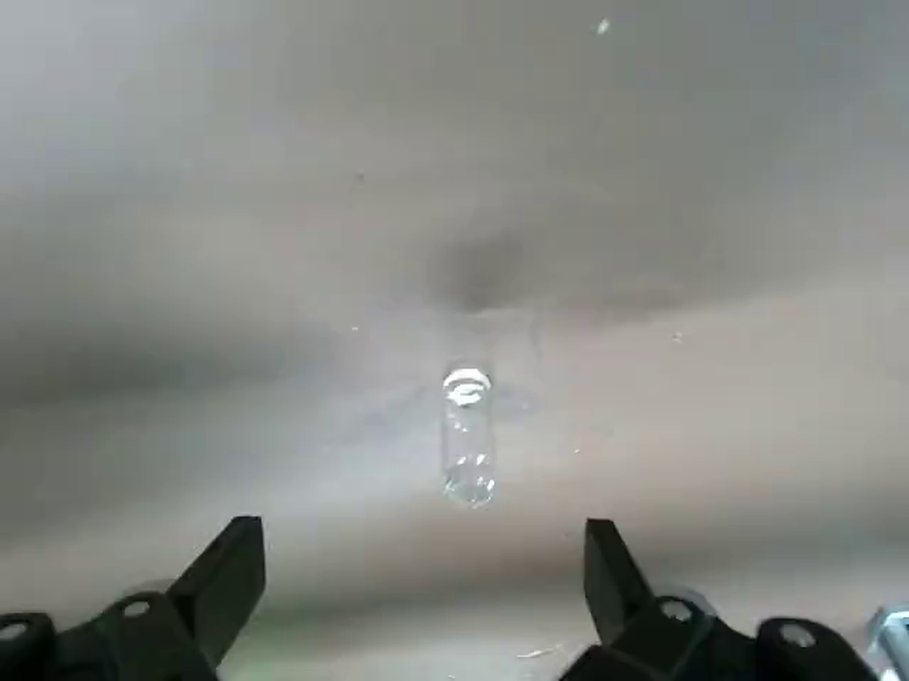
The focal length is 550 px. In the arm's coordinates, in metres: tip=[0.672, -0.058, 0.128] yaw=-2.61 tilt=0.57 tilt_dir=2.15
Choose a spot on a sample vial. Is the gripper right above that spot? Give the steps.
Sample vial: pixel (467, 437)
Going straight down, the gripper lands at: (432, 280)
Offset right in the image ≈ 0.017 m
Offset up in the image ≈ -0.112 m
Image right, in the arm's axes = (cos(yaw), sin(yaw)) = (cos(-2.61), sin(-2.61)) = (-0.862, -0.507)
Image up, in the arm's axes = (-sin(yaw), cos(yaw)) = (0.507, -0.862)
Move = offset right * image right + offset up * image up = 0.017 * (-0.862, -0.507) + (-0.112) * (0.507, -0.862) = (-0.071, 0.088) m
Goal = tip + move = (0.672, -0.058) + (-0.071, 0.088) = (0.601, 0.030) m
Length of the move = sqrt((-0.071)^2 + 0.088^2) = 0.113 m
Lined up (within 0.02 m)? 0.113 >= 0.02, so no
